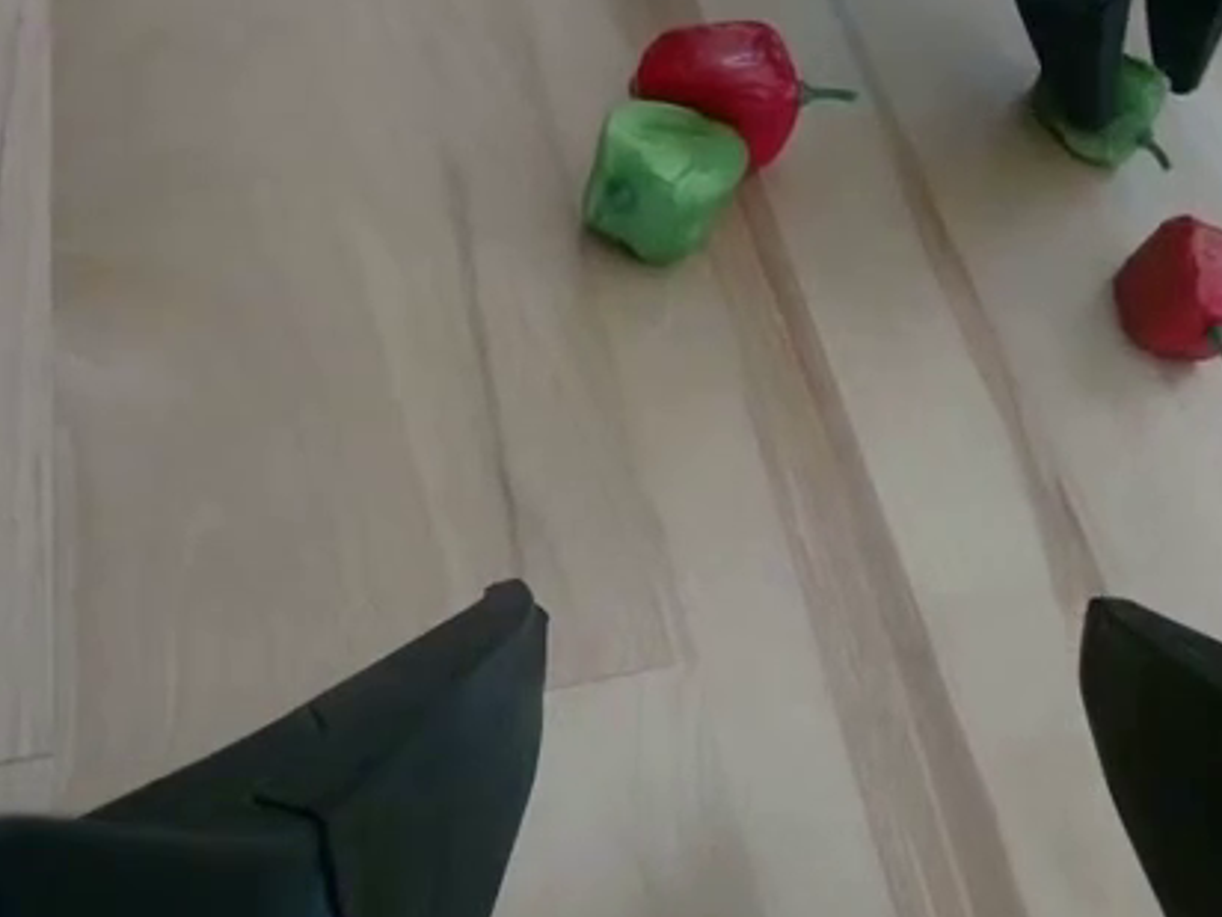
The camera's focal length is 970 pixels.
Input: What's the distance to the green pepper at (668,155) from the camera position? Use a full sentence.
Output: Seen from the camera, the green pepper at (668,155) lies at a depth of 18.8 centimeters.
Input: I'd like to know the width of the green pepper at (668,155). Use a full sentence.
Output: The real-world width of the green pepper at (668,155) is close to 2.6 centimeters.
